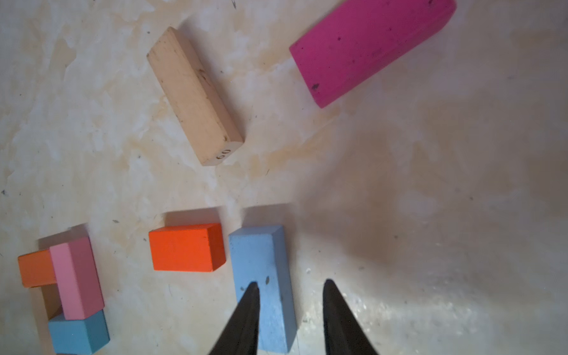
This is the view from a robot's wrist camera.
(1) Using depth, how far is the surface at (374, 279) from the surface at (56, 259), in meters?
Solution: That's roughly 0.250 meters.
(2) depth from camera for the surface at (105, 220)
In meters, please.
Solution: Somewhere near 0.181 meters.
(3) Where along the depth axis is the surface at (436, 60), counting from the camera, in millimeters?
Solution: 91 millimeters.
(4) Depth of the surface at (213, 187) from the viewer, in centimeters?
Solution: 13.9 centimeters or so.
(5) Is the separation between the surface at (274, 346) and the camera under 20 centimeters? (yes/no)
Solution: yes
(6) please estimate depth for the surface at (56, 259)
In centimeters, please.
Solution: That's 18.4 centimeters.
